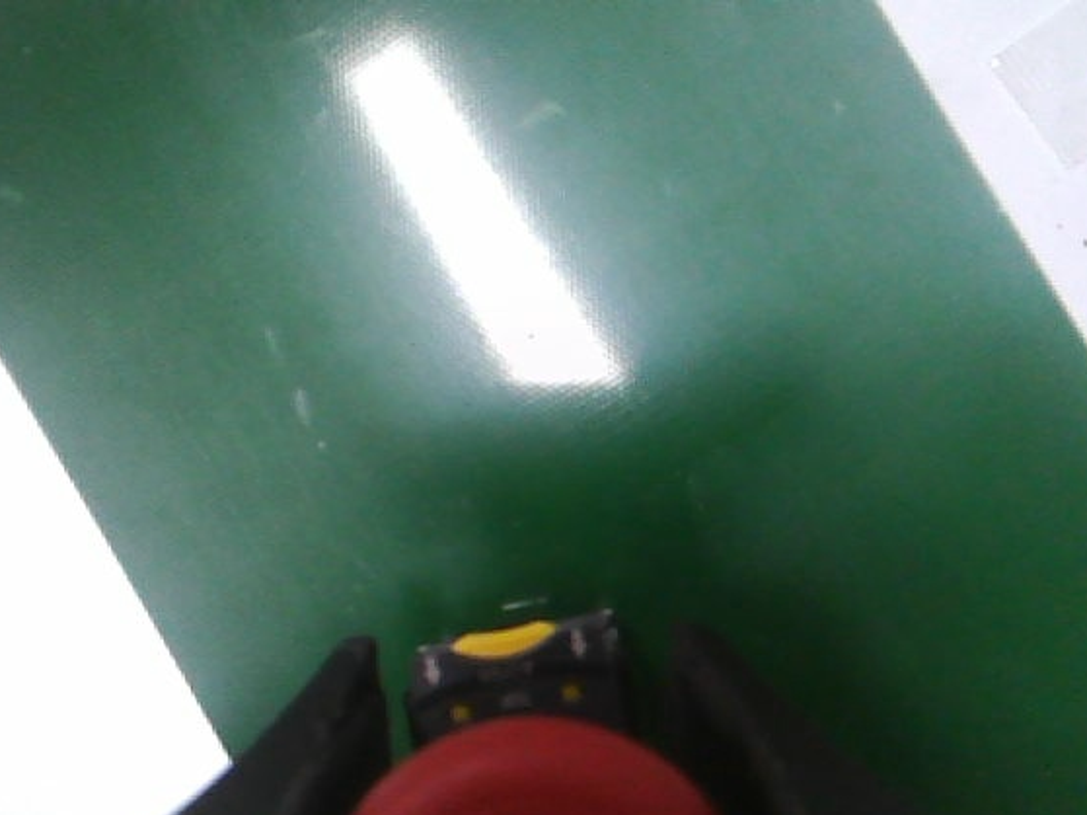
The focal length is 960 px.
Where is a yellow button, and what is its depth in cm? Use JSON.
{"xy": [487, 644], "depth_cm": 10.9}
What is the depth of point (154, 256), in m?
0.159
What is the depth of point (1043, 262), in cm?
21.5
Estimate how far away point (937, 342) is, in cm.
14.8
